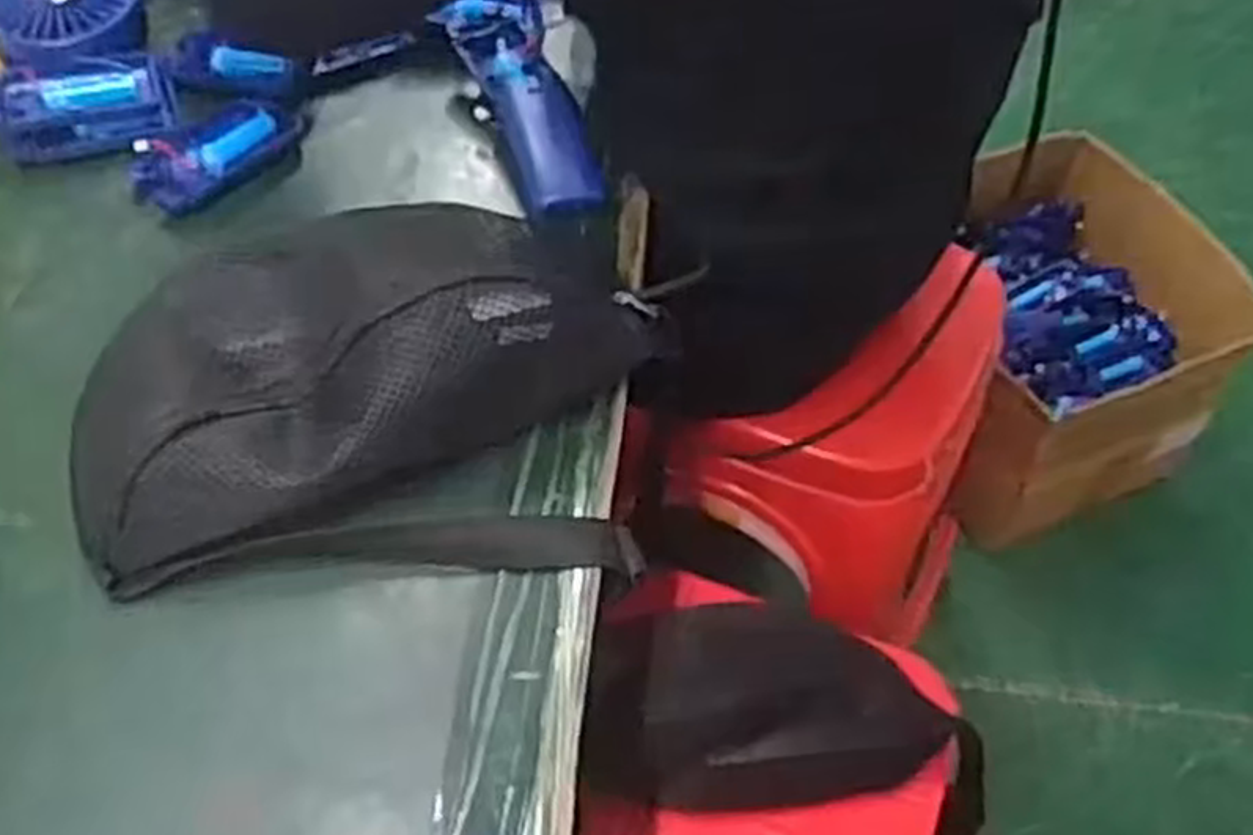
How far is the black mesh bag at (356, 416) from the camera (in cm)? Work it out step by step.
Edges: (83, 386), (656, 348)
Physical size ≈ 26.8 cm
Size in the image = √((656 − 83)² + (386 − 348)²) = 574 px
Focal length ≈ 1230 px
Distance = focal length × physical size / size in the image = 1230 × 26.8 / 574 = 57.4 cm
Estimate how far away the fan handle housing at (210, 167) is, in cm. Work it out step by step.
Edges: (133, 191), (310, 117)
Physical size ≈ 10.7 cm
Size in the image = √((310 − 133)² + (191 − 117)²) = 192 px
Distance = focal length × physical size / size in the image = 1230 × 10.7 / 192 = 68.5 cm
